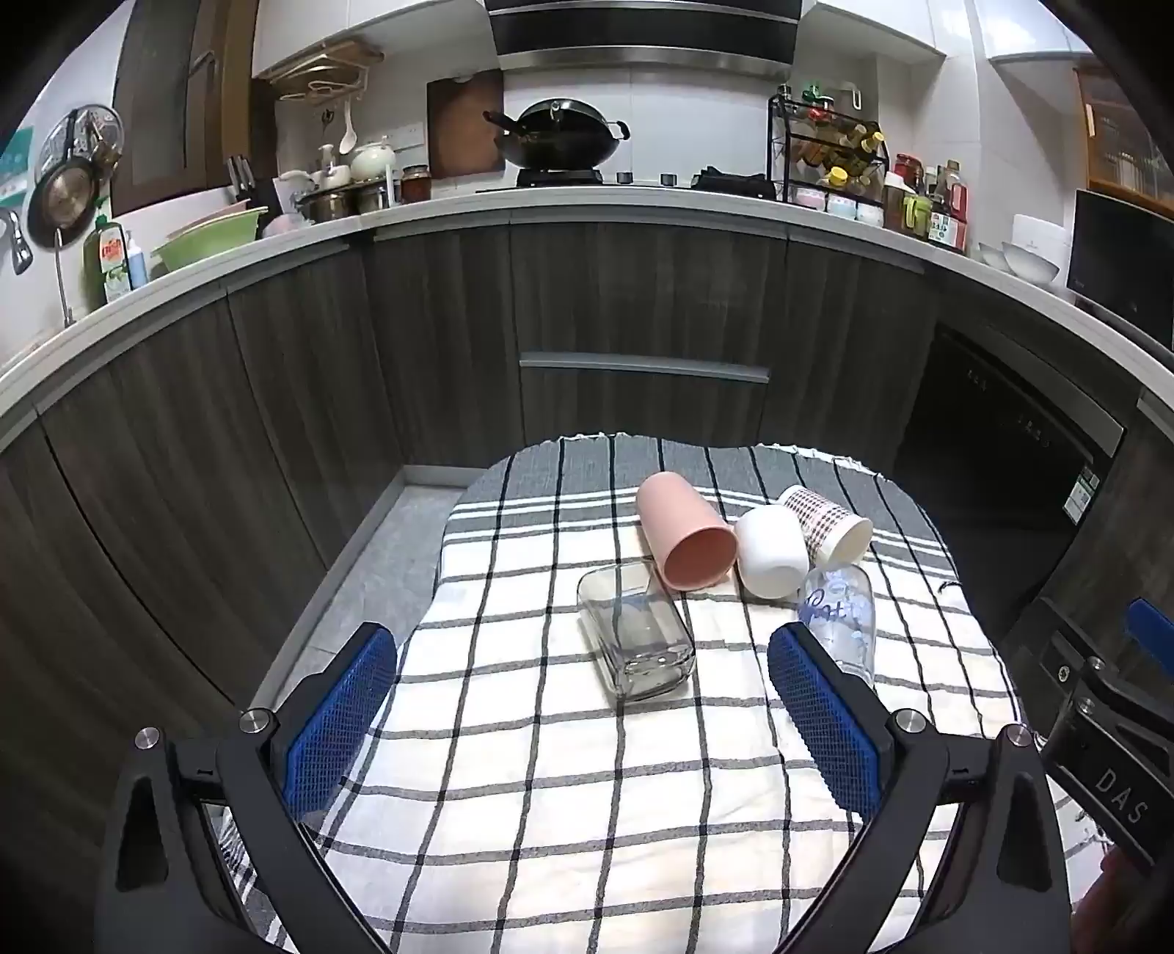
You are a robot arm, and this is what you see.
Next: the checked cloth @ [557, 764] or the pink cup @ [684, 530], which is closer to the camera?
The checked cloth is closer to the camera.

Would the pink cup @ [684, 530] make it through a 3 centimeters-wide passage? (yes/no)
no

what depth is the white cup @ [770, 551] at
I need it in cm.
About 36.1 centimeters from the camera.

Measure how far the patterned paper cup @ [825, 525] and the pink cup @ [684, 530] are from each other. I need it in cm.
Around 14.7 centimeters.

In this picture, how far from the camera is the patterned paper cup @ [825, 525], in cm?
It's 38.1 centimeters away.

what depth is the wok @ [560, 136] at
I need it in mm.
Close to 820 millimeters.

